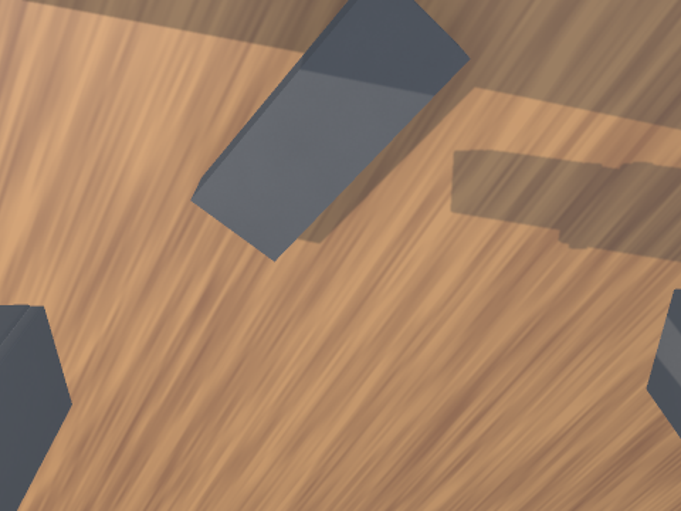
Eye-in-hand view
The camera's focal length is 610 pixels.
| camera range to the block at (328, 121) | 19.0 centimeters |
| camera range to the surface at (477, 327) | 25.4 centimeters |
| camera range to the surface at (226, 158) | 19.6 centimeters |
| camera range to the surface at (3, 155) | 21.5 centimeters |
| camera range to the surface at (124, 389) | 27.0 centimeters |
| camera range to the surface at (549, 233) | 23.2 centimeters |
